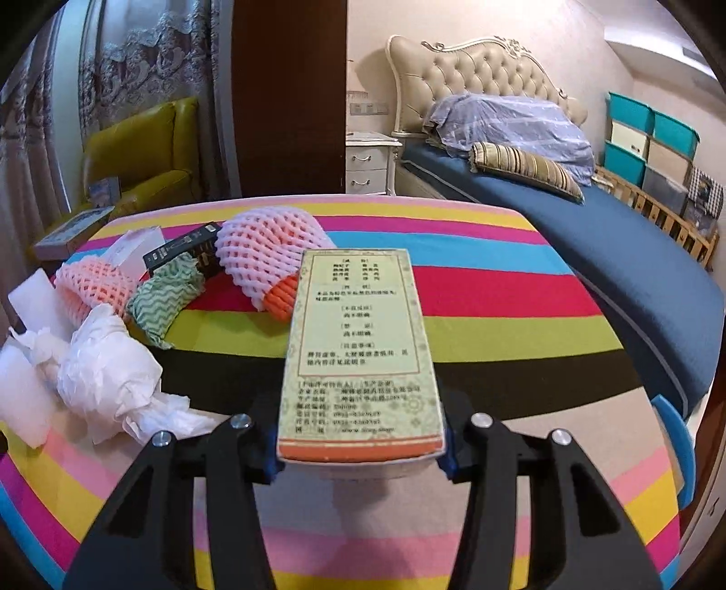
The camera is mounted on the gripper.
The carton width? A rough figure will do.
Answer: roughly 0.05 m
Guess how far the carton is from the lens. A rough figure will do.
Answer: roughly 0.09 m
